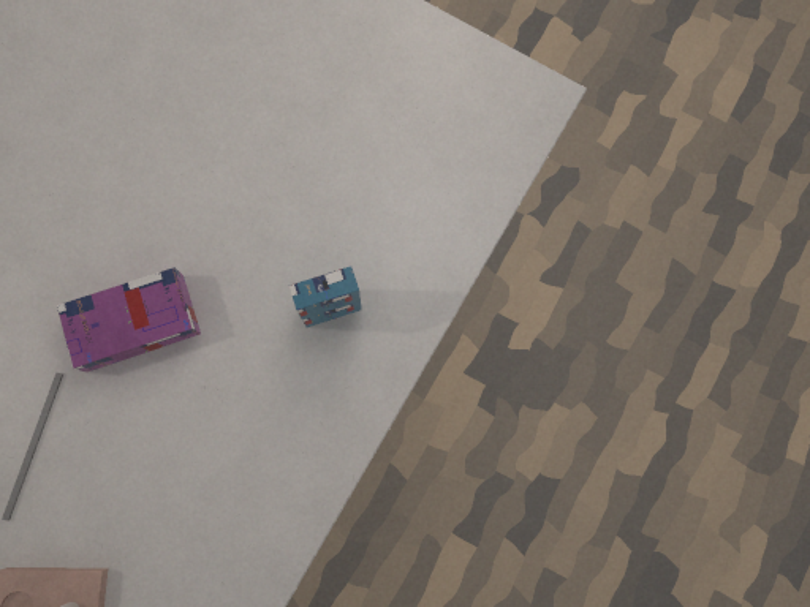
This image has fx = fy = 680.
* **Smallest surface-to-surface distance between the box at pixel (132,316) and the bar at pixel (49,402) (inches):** 1.1 inches
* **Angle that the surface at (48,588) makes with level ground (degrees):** 0°
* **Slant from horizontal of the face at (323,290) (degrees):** 1°
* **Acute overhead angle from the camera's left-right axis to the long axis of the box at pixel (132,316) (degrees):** 20°
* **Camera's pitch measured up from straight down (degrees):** 13°
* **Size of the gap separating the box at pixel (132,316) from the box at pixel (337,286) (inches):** 5.4 inches
